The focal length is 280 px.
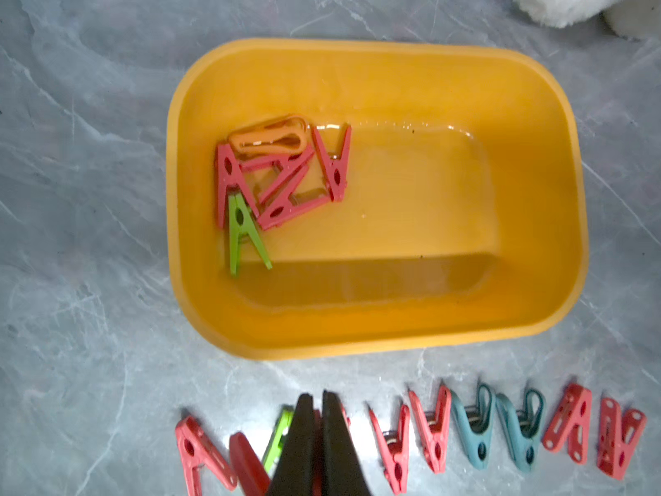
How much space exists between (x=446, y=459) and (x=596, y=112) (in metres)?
0.32

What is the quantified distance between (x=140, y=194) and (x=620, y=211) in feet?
1.36

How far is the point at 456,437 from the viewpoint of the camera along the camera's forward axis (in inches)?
8.78

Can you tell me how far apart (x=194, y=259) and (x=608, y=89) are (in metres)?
0.39

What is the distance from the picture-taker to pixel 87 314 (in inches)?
7.47

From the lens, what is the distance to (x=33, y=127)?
194 mm

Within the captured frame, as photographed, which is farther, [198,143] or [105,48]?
[105,48]

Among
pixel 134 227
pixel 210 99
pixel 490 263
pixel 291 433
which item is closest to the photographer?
pixel 291 433

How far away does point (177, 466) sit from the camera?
0.19 metres

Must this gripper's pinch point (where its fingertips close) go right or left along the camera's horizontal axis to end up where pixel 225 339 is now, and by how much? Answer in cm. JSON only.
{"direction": "left", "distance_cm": 5.1}

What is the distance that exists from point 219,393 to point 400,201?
195 millimetres

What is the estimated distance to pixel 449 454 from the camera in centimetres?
22.1

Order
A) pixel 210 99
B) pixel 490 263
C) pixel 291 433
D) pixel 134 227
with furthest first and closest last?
1. pixel 490 263
2. pixel 134 227
3. pixel 210 99
4. pixel 291 433

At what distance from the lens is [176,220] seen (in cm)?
14.2

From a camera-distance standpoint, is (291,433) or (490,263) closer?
(291,433)

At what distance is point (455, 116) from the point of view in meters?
0.23

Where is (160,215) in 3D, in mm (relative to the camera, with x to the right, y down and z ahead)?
(-127, -23, 202)

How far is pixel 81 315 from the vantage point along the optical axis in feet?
0.62

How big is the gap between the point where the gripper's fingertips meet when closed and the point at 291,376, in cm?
12.2

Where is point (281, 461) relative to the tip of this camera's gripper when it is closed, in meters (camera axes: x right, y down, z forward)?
(-0.009, -0.004, -0.031)

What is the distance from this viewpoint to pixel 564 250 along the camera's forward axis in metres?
0.18

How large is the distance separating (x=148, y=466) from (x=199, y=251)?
0.491 feet

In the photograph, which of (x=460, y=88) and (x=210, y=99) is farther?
(x=460, y=88)

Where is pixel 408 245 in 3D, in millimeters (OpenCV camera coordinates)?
(62, -2, 226)

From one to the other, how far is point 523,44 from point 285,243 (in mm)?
280

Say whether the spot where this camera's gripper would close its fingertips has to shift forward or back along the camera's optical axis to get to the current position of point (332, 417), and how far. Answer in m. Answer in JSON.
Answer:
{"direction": "back", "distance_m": 0.017}

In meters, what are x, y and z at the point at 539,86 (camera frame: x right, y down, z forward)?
(0.132, -0.096, 0.180)
